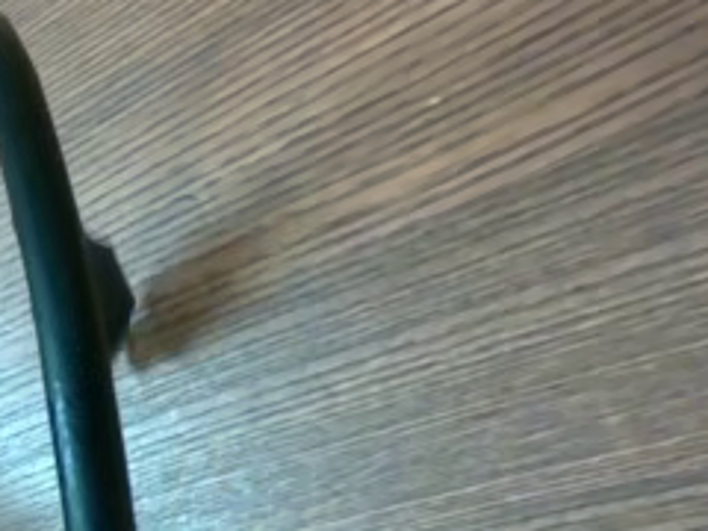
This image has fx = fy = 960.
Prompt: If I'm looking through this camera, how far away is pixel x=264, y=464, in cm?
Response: The camera is 19.5 centimetres from pixel x=264, y=464.

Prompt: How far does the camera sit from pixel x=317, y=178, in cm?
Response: It's about 19.8 centimetres away.

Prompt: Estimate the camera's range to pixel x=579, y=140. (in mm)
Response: Estimated at 183 millimetres.

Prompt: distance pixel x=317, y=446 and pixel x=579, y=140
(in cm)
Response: The distance is about 7.3 centimetres.

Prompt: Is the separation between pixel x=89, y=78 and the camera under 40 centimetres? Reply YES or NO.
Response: YES

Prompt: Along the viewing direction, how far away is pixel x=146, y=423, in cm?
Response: Estimated at 20.5 centimetres.

